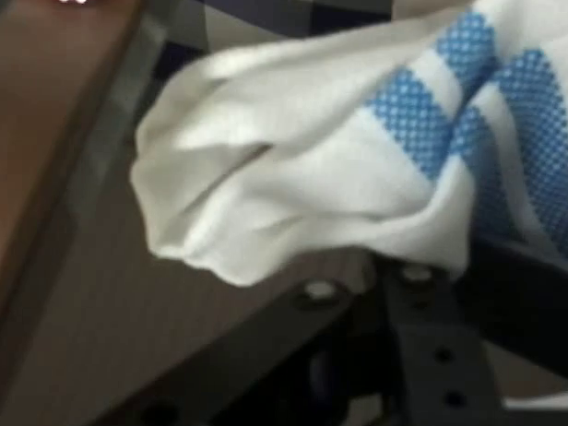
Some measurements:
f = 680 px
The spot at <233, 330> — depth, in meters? Around 0.110 m.
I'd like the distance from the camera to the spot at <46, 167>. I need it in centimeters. Around 9.3 cm.
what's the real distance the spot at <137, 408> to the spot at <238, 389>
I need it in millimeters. Around 14 mm.
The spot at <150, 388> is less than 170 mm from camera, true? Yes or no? Yes.
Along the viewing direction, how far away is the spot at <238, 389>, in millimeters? Around 98 mm.
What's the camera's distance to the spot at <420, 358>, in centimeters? Around 9.8 cm.
